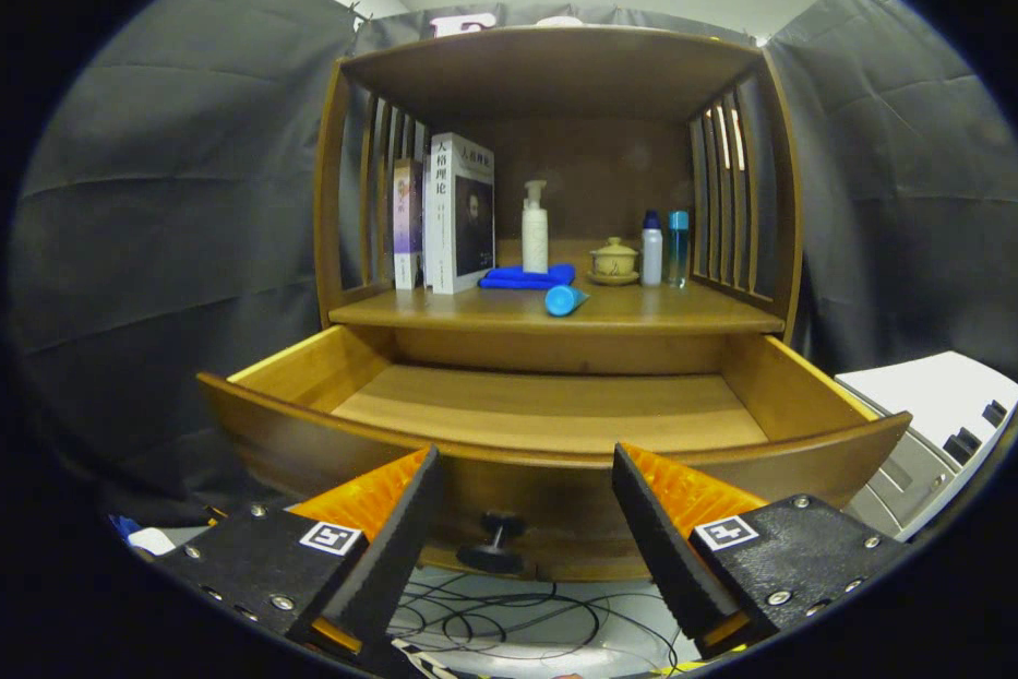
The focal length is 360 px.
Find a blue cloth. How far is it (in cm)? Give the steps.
Pixel: (505, 276)
Edge pixels: (480, 280), (574, 276)
Apparent span = √((574 - 480)² + (280 - 276)²) = 94 px
Real span ≈ 14.6 cm
Depth = focal length · real span / apparent span = 360 · 14.6 / 94 = 55.9 cm
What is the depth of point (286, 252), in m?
0.832
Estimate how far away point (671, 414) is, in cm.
36.3
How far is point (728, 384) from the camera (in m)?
0.420
